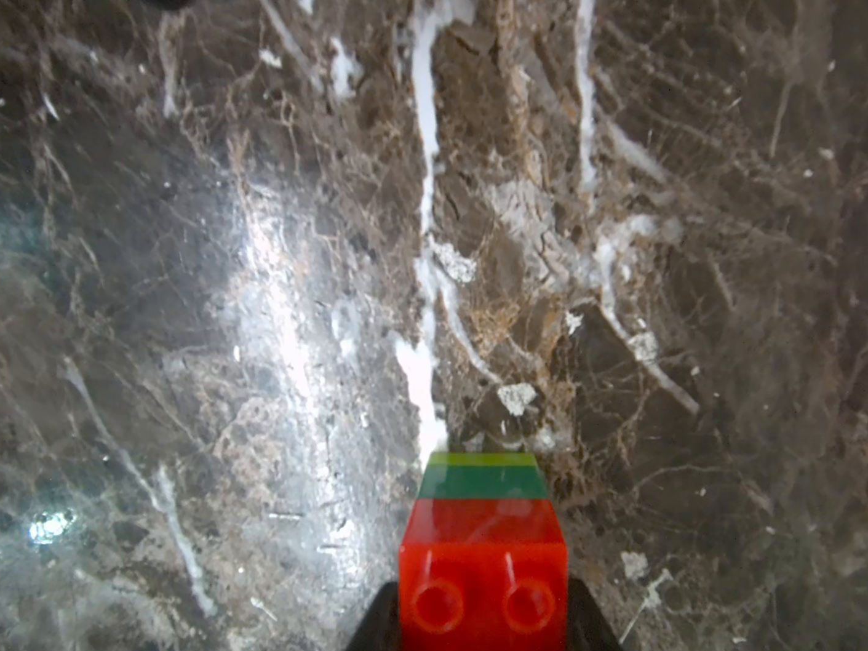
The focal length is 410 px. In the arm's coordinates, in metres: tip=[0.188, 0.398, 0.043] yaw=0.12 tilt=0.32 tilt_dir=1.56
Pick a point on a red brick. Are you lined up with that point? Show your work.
Red brick: pixel (482, 613)
Spot straight below the gripper: (486, 603)
Offset right in the picture ≈ -0.001 m
Offset up in the picture ≈ 0.008 m, ignoring height (the point only appears below the landing spot because of the viewpoint)
Picture right, in the arm's axes = (cos(yaw), sin(yaw)) = (cos(0.12), sin(0.12)) = (0.993, 0.120)
Picture up, in the arm's axes = (-sin(yaw), cos(yaw)) = (-0.120, 0.993)
Move = offset right × picture right + offset up × picture up = -0.001 × (0.993, 0.120) + 0.008 × (-0.120, 0.993) = (-0.002, 0.008) m
New position = tip + move = (0.188, 0.398) + (-0.002, 0.008) = (0.186, 0.406) m
Length of the move = √((-0.002)² + 0.008²) = 0.008 m
Lined up (within 0.02 m)? 0.008 < 0.02, so yes
